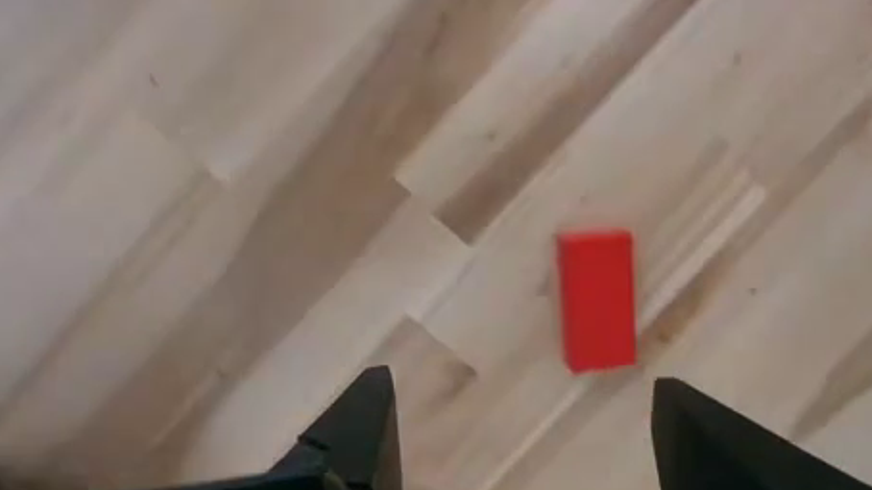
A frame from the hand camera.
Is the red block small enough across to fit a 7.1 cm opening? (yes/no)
yes
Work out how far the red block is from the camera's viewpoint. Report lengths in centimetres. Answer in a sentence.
The distance between the lens and the red block is 28.0 cm.
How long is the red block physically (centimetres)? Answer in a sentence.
In real life, the red block is about 6.5 cm long.
